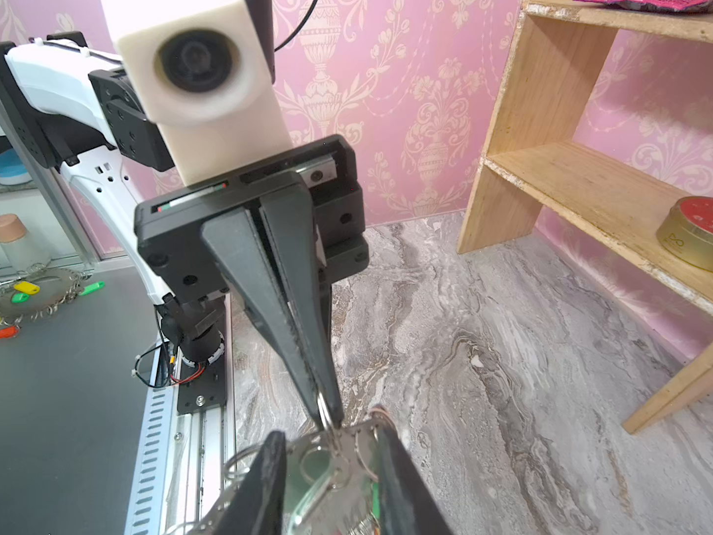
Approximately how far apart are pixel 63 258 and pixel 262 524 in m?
0.903

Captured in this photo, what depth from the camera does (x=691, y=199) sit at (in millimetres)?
445

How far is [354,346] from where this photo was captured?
1.890 feet

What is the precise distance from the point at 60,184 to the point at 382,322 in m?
0.668

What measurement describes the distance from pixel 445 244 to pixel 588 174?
289mm

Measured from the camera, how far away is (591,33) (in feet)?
1.796

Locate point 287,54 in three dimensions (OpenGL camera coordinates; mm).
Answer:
(-131, 374, -602)

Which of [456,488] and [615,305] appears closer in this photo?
[456,488]

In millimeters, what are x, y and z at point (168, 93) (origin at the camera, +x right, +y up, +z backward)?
(-50, 44, -83)

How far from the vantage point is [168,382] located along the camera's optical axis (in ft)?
1.668

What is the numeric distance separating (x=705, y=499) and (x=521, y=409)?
0.672 feet

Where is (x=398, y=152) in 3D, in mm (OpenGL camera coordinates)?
(99, 258, -801)

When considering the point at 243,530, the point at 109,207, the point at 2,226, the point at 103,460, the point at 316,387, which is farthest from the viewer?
the point at 2,226

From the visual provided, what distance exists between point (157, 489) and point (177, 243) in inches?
16.95

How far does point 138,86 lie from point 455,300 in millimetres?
639

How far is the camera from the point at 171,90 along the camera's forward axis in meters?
0.084

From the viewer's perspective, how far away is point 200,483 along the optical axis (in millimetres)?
420

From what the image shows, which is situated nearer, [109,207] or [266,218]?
[266,218]

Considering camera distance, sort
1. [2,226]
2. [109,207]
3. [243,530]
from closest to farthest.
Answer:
[243,530] → [109,207] → [2,226]

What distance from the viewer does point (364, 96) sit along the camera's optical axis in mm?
695

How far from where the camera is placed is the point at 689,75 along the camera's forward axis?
1.751 feet

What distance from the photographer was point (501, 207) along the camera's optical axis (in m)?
0.718

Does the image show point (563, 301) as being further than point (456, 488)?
Yes
